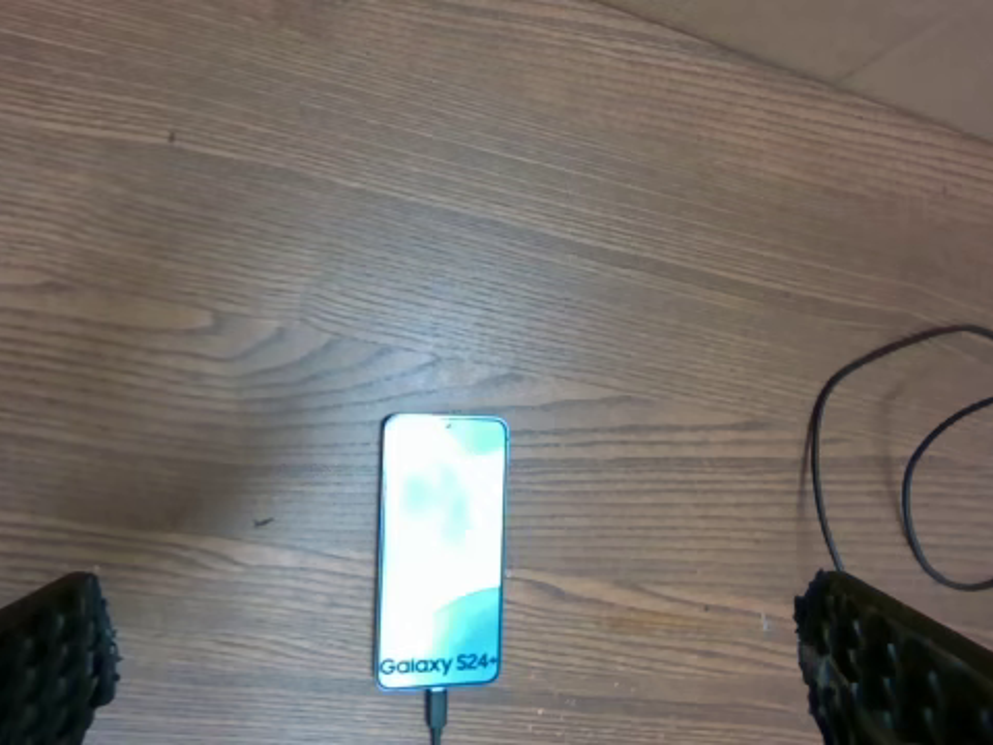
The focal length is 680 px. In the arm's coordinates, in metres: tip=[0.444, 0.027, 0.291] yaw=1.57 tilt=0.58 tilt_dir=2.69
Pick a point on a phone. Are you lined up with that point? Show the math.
Phone: at (443, 452)
Going straight down, the gripper lands at: (286, 463)
Offset right in the picture ≈ 0.089 m
Offset up in the picture ≈ 0.006 m
Picture right, in the arm's axes = (cos(yaw), sin(yaw)) = (cos(1.57), sin(1.57)) = (0.001, 1.000)
Picture up, in the arm's axes = (-sin(yaw), cos(yaw)) = (-1.000, 0.001)
Move = offset right × picture right + offset up × picture up = 0.089 × (0.001, 1.000) + 0.006 × (-1.000, 0.001) = (-0.006, 0.089) m
New position = tip + move = (0.444, 0.027) + (-0.006, 0.089) = (0.438, 0.116) m
Length of the move = √((-0.006)² + 0.089²) = 0.089 m
Lined up (within 0.02 m)? 0.089 ≥ 0.02, so no
